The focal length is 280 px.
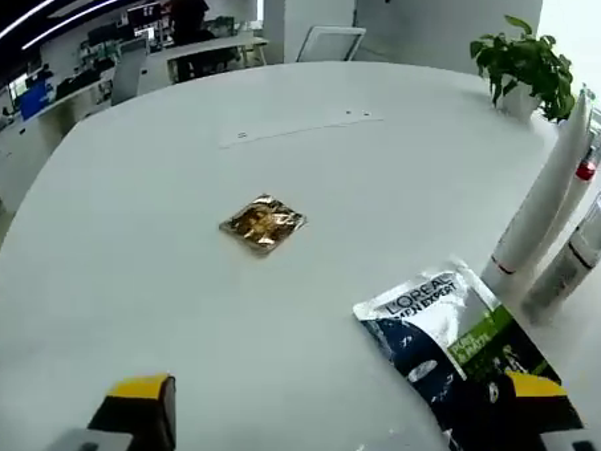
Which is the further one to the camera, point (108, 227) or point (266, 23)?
point (266, 23)

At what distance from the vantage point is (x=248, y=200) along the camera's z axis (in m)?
0.299

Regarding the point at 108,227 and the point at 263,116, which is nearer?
the point at 108,227

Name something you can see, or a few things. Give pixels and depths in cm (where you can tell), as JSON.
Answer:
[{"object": "potted plant", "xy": [524, 61], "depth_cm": 50.1}, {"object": "gold sachet", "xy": [262, 222], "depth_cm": 27.1}, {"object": "bottle", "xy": [577, 248]}, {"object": "green-and-black packet", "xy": [458, 349], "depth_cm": 16.2}, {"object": "tube", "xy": [540, 207], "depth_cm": 13.7}]

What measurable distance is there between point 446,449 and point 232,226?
0.258m

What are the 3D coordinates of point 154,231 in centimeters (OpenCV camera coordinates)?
(-15.5, 0.3, 26.9)

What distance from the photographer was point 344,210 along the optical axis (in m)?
0.284

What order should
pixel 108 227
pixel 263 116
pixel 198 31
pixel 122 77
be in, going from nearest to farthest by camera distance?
pixel 108 227 → pixel 263 116 → pixel 122 77 → pixel 198 31

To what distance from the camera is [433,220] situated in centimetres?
27.1

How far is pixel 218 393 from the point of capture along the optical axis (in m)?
0.154

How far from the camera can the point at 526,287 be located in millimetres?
203

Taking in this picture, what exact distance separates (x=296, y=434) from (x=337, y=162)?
0.308m

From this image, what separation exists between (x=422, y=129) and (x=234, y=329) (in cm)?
45.6

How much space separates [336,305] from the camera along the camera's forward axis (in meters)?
0.203

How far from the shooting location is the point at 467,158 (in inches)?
15.11

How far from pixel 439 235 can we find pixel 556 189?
14.1cm

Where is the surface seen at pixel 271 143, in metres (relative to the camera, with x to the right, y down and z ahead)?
(-0.044, -0.120, 0.398)

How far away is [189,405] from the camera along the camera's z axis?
0.481ft
